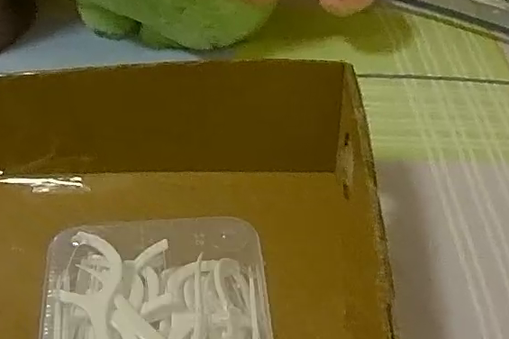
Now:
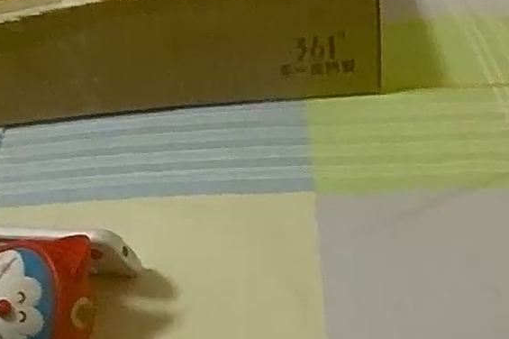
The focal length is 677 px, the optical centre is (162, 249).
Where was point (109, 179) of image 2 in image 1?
out of view
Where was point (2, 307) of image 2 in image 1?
out of view
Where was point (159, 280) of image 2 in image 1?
out of view
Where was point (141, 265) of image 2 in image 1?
out of view
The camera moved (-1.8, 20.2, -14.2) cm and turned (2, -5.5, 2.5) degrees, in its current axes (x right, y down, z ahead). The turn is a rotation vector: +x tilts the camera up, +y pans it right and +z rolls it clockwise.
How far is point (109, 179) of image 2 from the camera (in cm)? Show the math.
Match in image 1: out of view, so can't triangulate
Depth by eye ≈ 31.5 cm
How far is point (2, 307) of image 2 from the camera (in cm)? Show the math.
Match in image 1: out of view, so can't triangulate
Depth by eye ≈ 21.4 cm
